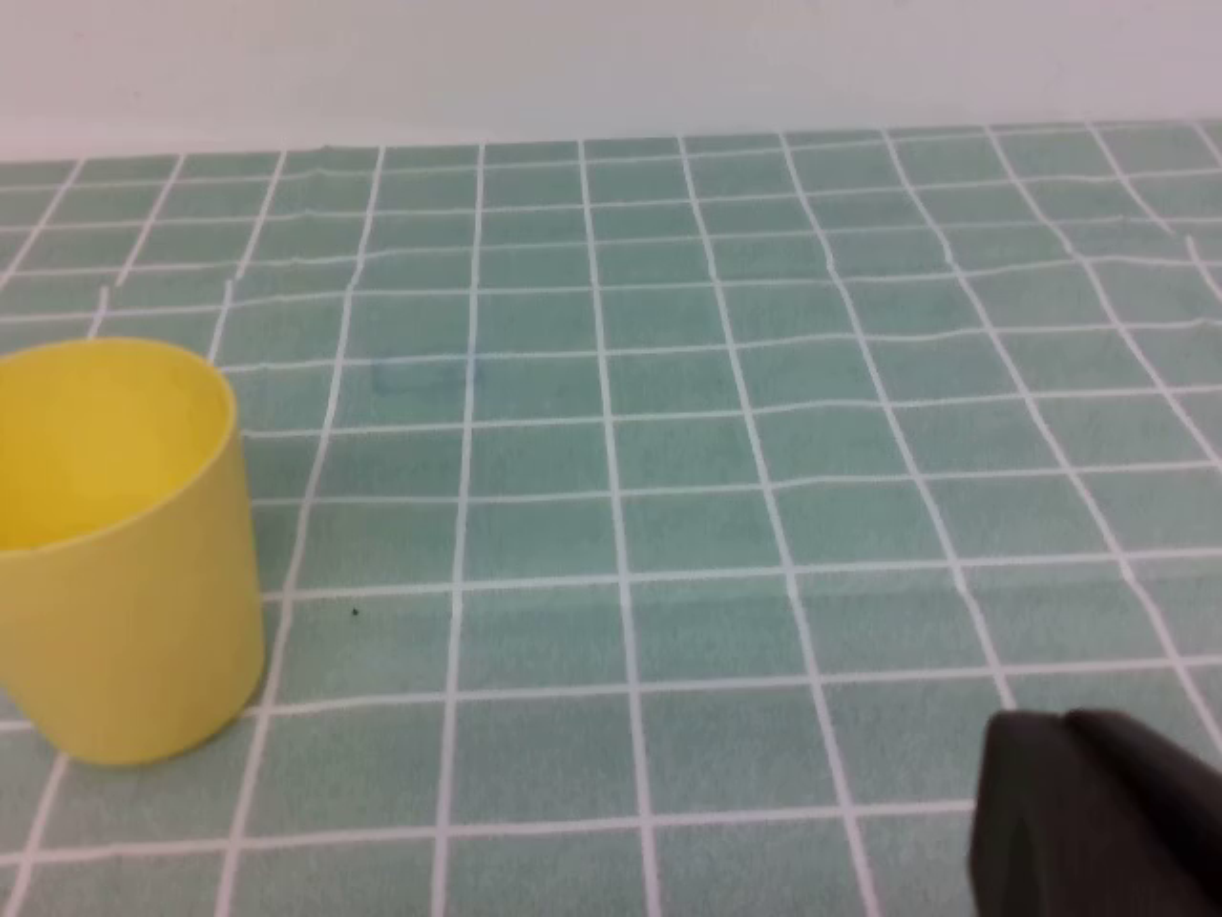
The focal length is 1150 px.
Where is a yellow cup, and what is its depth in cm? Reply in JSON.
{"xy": [128, 577], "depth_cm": 24.3}
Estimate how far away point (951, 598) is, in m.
0.33
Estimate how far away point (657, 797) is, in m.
0.28
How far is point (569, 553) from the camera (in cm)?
35.0
